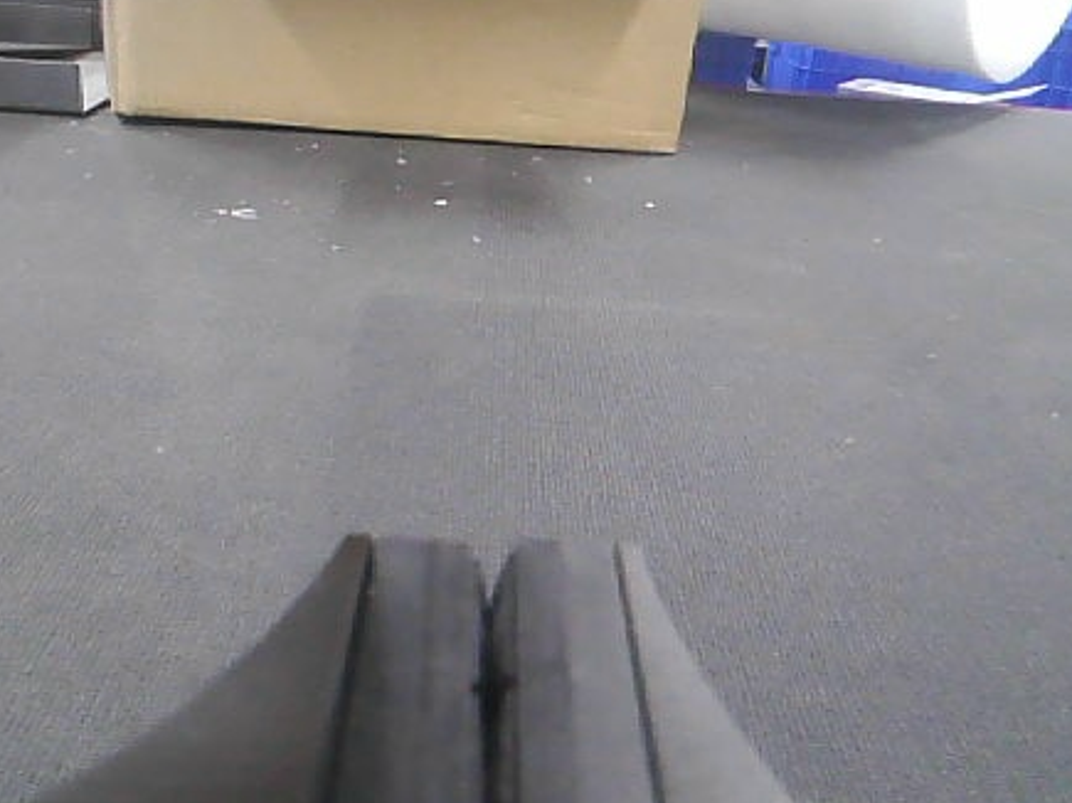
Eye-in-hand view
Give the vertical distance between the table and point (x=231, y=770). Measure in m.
roughly 0.150 m

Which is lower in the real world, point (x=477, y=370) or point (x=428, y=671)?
point (x=477, y=370)

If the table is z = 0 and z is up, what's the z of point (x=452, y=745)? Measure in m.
roughly 0.146 m

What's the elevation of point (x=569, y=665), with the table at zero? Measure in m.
roughly 0.148 m

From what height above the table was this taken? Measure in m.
roughly 0.204 m

